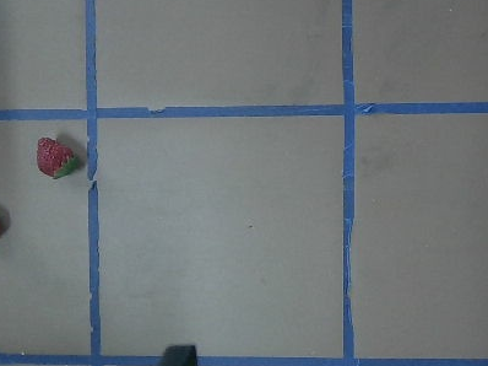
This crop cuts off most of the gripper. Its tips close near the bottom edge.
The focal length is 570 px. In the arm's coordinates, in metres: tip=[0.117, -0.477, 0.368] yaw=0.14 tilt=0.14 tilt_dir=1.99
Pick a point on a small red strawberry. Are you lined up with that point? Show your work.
Small red strawberry: at (57, 161)
Going straight down, the gripper lands at: (358, 223)
Offset right in the image ≈ -0.272 m
Offset up in the image ≈ 0.065 m
Image right, in the arm's axes = (cos(yaw), sin(yaw)) = (cos(0.14), sin(0.14)) = (0.990, 0.140)
Image up, in the arm's axes = (-sin(yaw), cos(yaw)) = (-0.140, 0.990)
Move = offset right × image right + offset up × image up = -0.272 × (0.990, 0.140) + 0.065 × (-0.140, 0.990) = (-0.278, 0.026) m
Goal = tip + move = (0.117, -0.477) + (-0.278, 0.026) = (-0.161, -0.451) m
Length of the move = √((-0.278)² + 0.026²) = 0.279 m
Lined up (within 0.02 m)? 0.279 ≥ 0.02, so no
